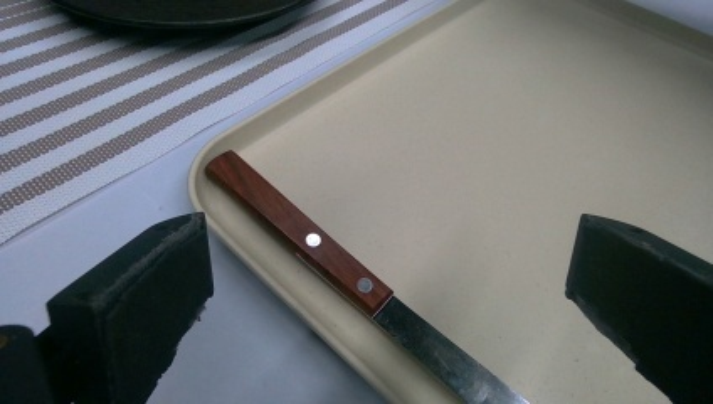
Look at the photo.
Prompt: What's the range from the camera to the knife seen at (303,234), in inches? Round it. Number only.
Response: 6

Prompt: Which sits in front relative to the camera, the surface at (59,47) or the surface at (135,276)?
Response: surface at (135,276)

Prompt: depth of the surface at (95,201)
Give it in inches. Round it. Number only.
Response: 6

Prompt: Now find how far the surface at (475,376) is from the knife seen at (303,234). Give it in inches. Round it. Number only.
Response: 3

